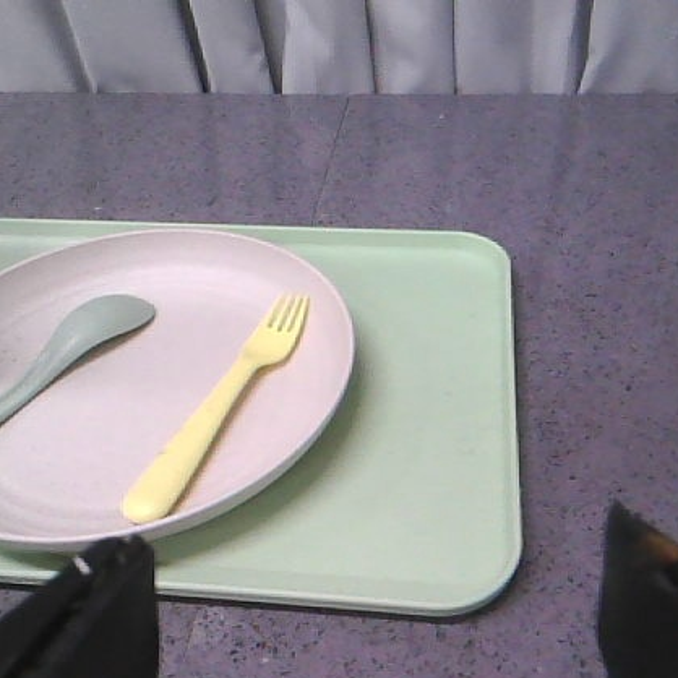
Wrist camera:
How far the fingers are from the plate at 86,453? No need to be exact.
0.29 m
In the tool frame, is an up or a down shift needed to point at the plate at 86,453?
down
